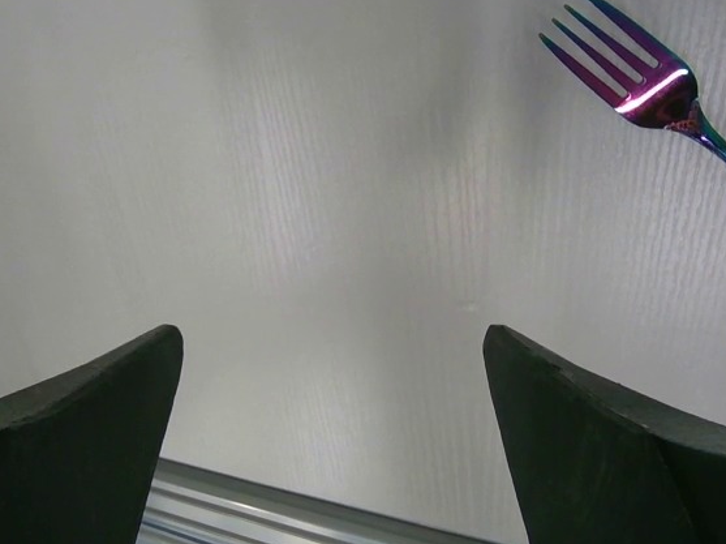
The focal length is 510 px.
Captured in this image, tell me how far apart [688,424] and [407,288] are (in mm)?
192

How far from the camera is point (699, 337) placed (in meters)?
0.23

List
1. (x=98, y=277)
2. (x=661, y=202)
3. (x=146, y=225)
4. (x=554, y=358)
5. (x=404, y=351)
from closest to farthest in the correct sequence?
1. (x=554, y=358)
2. (x=661, y=202)
3. (x=404, y=351)
4. (x=146, y=225)
5. (x=98, y=277)

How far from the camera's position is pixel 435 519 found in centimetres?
34.4

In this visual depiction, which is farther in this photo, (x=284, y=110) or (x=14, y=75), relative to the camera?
(x=14, y=75)

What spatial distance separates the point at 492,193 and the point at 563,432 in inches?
5.91

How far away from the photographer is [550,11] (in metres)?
0.20

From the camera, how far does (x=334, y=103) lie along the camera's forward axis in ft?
0.79

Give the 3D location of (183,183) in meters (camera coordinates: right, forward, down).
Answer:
(-0.104, 0.290, -0.051)

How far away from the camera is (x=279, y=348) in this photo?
1.055ft

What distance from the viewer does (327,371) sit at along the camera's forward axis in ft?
1.04

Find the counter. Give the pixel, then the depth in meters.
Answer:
[318,205], 0.267 meters

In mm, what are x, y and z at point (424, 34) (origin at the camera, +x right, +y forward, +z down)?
(26, 214, -100)

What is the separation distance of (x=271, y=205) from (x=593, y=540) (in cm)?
22.3

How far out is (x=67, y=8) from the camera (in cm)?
26.2

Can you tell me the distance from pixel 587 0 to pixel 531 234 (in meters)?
0.10

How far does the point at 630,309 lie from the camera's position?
0.24 meters

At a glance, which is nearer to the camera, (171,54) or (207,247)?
(171,54)

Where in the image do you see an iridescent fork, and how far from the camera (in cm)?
[670, 97], 19.6 cm
